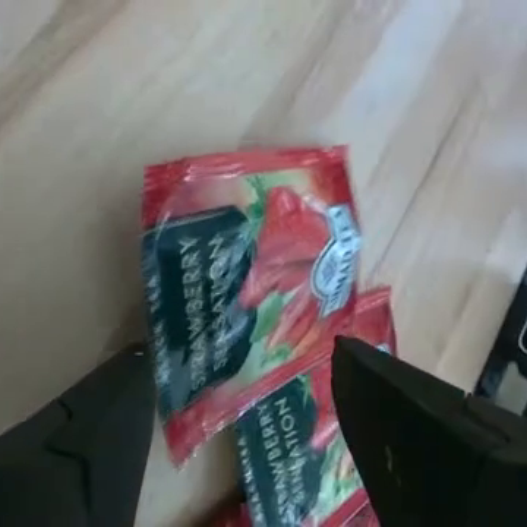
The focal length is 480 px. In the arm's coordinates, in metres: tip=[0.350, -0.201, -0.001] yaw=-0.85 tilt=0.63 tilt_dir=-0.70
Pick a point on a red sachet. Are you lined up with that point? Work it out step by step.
Red sachet: at (243, 318)
Going straight down, the gripper lands at: (238, 351)
Offset right in the image ~ -0.003 m
Offset up in the image ~ 0.010 m
Image right, in the arm's axes = (cos(yaw), sin(yaw)) = (cos(-0.85), sin(-0.85)) = (0.660, -0.751)
Image up, in the arm's axes = (-sin(yaw), cos(yaw)) = (0.751, 0.660)
Move = offset right * image right + offset up * image up = -0.003 * (0.660, -0.751) + 0.010 * (0.751, 0.660) = (0.006, 0.009) m
Target = tip + move = (0.350, -0.201) + (0.006, 0.009) = (0.356, -0.192) m
Length of the move = sqrt(0.006**2 + 0.009**2) = 0.011 m
Lined up (within 0.02 m)? 0.011 < 0.02, so yes
